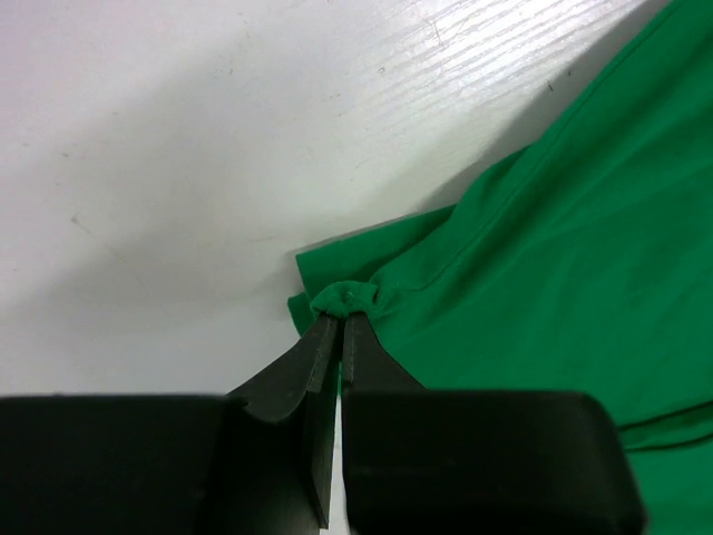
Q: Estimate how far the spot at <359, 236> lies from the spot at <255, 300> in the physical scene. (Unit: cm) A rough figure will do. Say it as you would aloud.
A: five centimetres
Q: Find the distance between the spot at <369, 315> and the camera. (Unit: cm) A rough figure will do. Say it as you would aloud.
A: eighteen centimetres
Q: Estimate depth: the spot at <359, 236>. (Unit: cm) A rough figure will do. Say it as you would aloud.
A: eighteen centimetres
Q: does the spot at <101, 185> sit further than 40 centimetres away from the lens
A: no
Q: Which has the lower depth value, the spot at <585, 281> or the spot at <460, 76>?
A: the spot at <460, 76>
